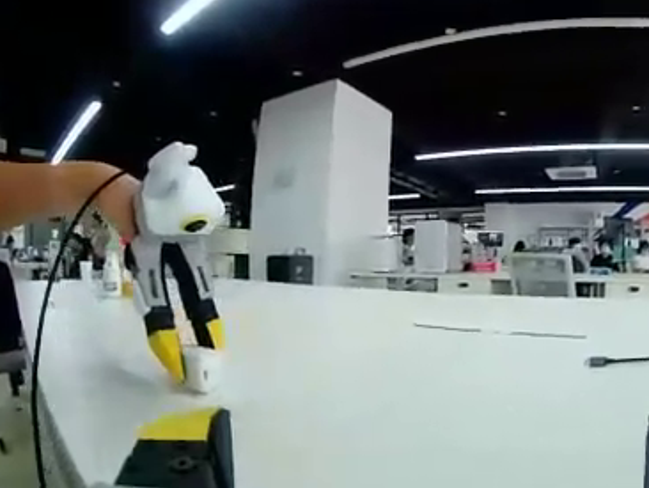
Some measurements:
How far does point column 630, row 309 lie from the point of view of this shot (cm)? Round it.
65 cm.
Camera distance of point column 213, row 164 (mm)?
5264 mm.
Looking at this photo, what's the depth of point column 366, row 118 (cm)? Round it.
373 cm.
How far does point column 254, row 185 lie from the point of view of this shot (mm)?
3954 mm.
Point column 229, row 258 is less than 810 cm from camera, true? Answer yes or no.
Yes.
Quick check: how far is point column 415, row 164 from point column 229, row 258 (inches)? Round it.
118 in.
